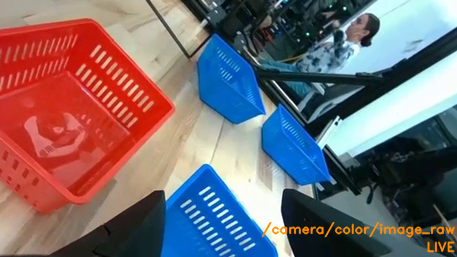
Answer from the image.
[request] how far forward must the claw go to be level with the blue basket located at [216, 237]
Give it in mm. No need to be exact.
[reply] 137
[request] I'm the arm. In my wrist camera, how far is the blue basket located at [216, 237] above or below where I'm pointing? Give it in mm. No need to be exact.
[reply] down by 118
